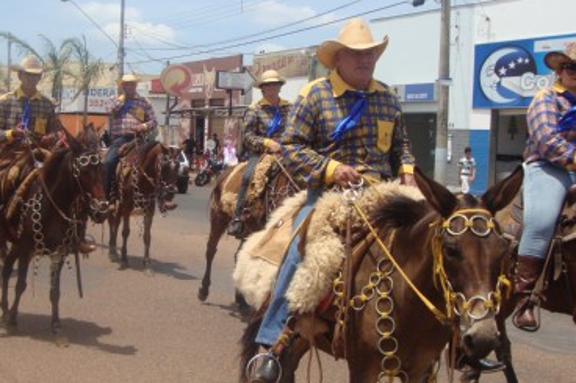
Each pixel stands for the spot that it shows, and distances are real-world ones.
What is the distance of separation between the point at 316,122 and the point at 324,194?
509mm

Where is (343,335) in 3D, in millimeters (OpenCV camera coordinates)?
(310, 808, 4691)

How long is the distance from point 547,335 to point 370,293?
5.96 m

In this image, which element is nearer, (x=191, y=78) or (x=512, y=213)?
(x=512, y=213)

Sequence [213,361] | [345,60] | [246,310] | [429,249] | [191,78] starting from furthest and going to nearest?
1. [191,78]
2. [246,310]
3. [213,361]
4. [345,60]
5. [429,249]

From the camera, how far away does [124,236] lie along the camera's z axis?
1340 cm

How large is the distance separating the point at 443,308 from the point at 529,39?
84.5 feet

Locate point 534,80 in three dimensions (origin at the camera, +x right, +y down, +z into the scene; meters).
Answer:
(8.02, -3.62, 27.93)

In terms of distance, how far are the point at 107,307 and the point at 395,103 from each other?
5.86 meters

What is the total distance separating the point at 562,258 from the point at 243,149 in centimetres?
584

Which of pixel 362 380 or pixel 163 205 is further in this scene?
pixel 163 205

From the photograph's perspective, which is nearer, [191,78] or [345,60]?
[345,60]

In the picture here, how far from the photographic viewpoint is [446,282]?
4.06m

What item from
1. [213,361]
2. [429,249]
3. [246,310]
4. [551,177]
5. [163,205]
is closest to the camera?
[429,249]

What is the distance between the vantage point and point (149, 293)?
1113 cm

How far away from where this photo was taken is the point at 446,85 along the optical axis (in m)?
24.8

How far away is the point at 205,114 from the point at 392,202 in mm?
40151

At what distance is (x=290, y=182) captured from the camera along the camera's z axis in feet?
31.1

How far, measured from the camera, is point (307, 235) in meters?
4.95

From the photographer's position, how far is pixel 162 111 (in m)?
51.2

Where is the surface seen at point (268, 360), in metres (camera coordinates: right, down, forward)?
(-0.11, 0.98, 4.82)

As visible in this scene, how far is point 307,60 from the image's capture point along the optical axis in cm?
3822

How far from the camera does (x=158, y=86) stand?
175 ft
